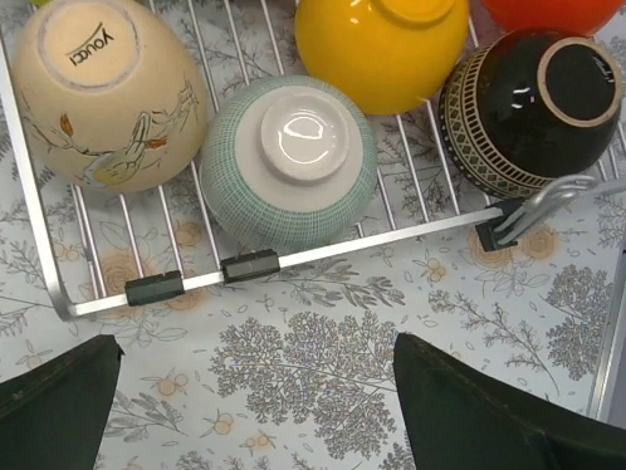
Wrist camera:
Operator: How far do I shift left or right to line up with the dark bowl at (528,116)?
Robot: Should be 157 mm to the right.
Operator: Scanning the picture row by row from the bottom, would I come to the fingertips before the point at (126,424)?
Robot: No.
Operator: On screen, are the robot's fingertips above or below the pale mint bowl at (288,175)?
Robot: In the camera image, the robot's fingertips are below the pale mint bowl at (288,175).
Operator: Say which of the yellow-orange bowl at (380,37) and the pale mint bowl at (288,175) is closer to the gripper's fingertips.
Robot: Nearer: the pale mint bowl
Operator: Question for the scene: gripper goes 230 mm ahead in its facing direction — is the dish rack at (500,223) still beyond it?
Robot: no
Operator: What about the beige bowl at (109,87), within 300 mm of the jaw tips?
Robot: yes
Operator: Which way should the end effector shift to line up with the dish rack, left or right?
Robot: It's right for the dish rack.
